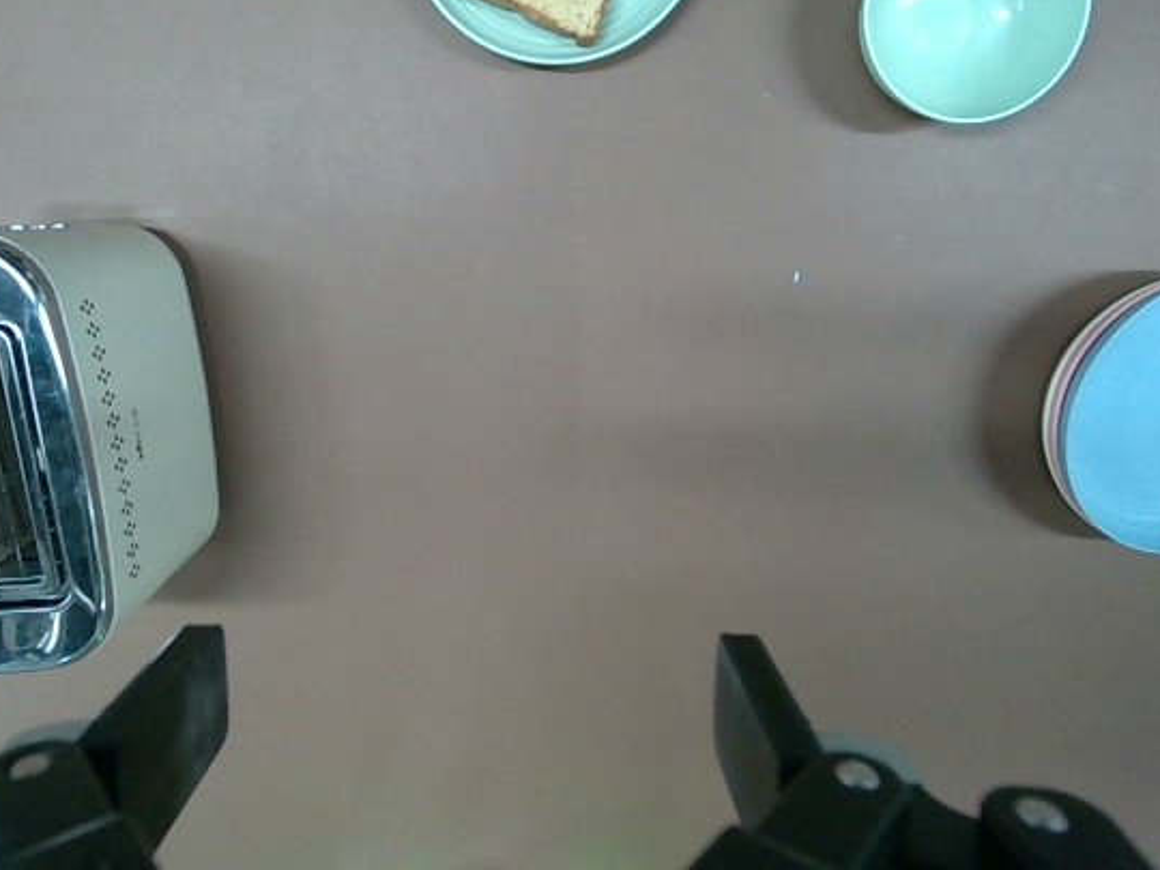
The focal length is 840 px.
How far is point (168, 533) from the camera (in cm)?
53.9
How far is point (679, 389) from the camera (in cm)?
60.0
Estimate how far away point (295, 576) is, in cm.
63.8
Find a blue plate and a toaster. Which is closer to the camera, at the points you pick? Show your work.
Blue plate: at (1126, 456), depth ≈ 57.2 cm
Toaster: at (41, 342), depth ≈ 43.8 cm
Depths: 43.8 < 57.2
Closer to the camera: toaster
